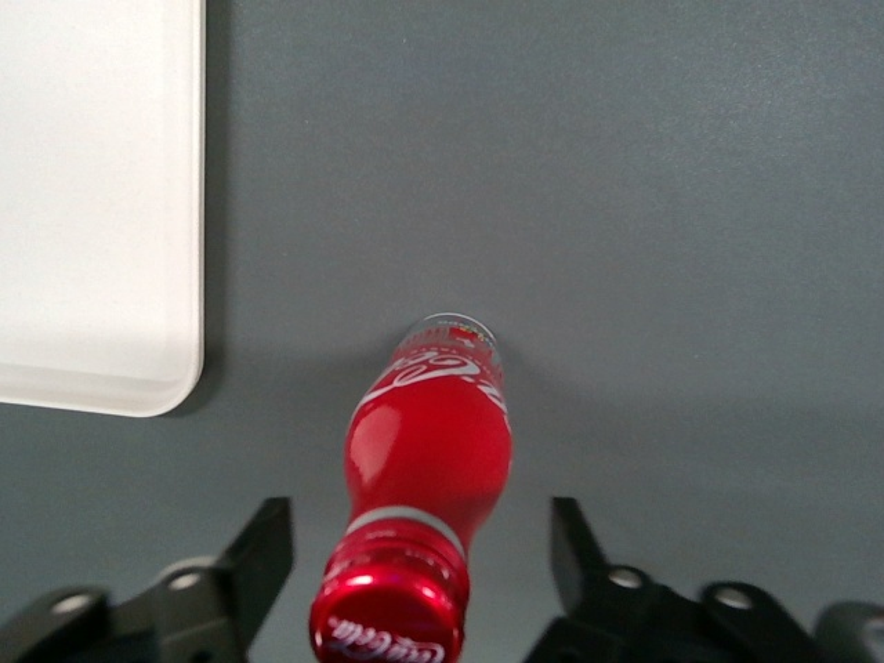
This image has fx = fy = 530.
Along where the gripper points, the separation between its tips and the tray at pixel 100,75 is 11.6 cm.
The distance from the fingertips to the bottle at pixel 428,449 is 2.5 cm.
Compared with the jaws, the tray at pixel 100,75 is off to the left.
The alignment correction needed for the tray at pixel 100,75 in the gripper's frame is 15.6 cm to the left and 16.2 cm up.
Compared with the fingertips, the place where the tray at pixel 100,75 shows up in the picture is higher.
